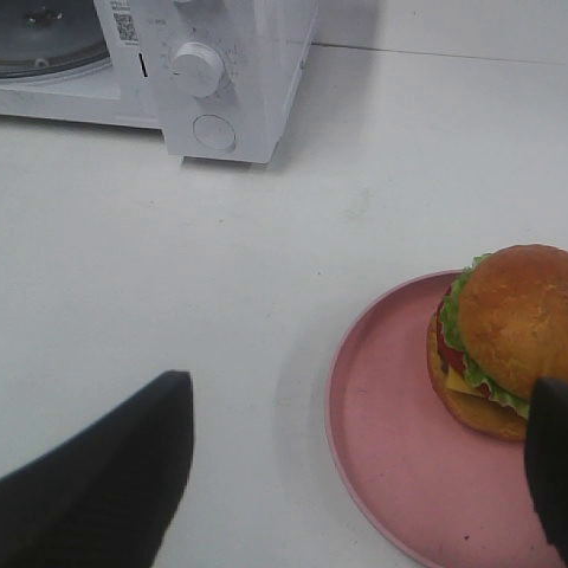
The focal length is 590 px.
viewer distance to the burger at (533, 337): 298 mm
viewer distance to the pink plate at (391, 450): 345 mm
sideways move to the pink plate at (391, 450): right: 18 mm
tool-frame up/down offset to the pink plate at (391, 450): down: 154 mm
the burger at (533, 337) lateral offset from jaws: right: 87 mm
